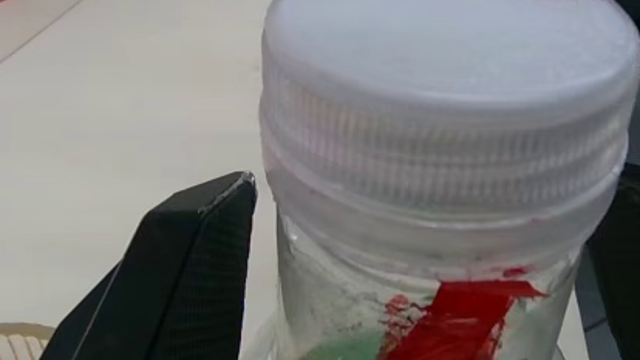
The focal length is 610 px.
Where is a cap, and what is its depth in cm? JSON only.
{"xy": [501, 135], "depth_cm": 5.2}
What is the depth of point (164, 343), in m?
0.06
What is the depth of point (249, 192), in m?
0.09
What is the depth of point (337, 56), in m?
0.06
